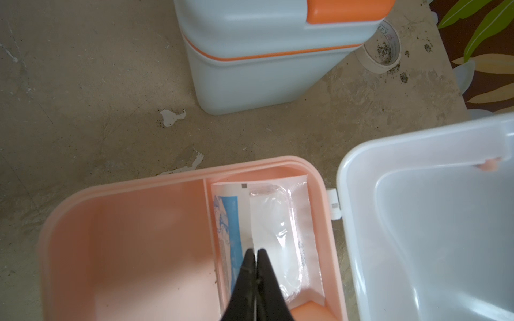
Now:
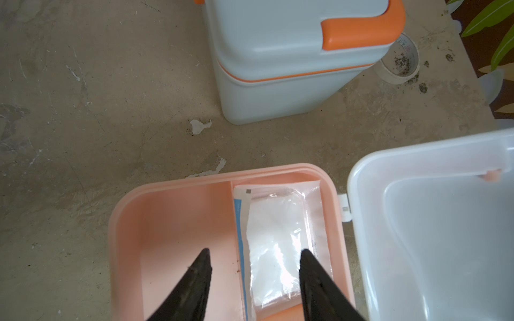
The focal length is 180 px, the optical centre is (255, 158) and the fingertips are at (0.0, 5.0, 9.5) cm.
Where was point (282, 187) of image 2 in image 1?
[266, 184]
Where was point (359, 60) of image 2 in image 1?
[347, 39]
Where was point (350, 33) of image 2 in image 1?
[337, 4]
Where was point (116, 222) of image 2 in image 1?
[51, 234]
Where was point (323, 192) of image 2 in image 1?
[311, 188]
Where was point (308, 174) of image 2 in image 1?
[294, 168]
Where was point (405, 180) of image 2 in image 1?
[398, 171]
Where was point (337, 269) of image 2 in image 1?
[327, 272]
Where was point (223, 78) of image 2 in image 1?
[193, 58]
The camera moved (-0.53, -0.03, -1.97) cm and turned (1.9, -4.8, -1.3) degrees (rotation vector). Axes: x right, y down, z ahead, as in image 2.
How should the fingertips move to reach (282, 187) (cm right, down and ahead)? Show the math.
Match in image 1: (266, 184)
Lens distortion: small
Corrected for the turn = (266, 184) rotated by (-1.9, 4.8, 1.3) degrees = (281, 191)
Disparity in y = 191 - 187 = 4 px, too small to triangulate
Depth by eye ≈ 14.6 cm
Right of the camera ≈ 2.2 cm
Down from the camera ≈ 2.2 cm
From the fingertips = (right, down, depth) - fingertips = (2.2, 2.2, 14.6) - (0.0, 5.0, 9.5) = (2.2, -2.8, 5.1) cm
Between the fingers? no
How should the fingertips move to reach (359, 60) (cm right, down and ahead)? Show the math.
Match in image 1: (347, 39)
Lens distortion: small
Corrected for the turn = (347, 39) rotated by (-1.9, 4.8, 1.3) degrees = (367, 44)
Disparity in y = 44 - 60 = -16 px
Pixels from centre = 44 - 158 = -114 px
Depth = (focal length * move down - pixels from centre * move ahead) / disparity = (180 * (-0.03) - (-114) * (-1.97)) / (-16) = (-5.4 - 224.58) / (-16) = -229.98 / (-16) = 14.4 cm
Right of the camera ≈ 8.3 cm
Down from the camera ≈ -7.3 cm
From the fingertips = (right, down, depth) - fingertips = (8.3, -7.3, 14.4) - (0.0, 5.0, 9.5) = (8.3, -12.3, 4.9) cm
Between the fingers? no
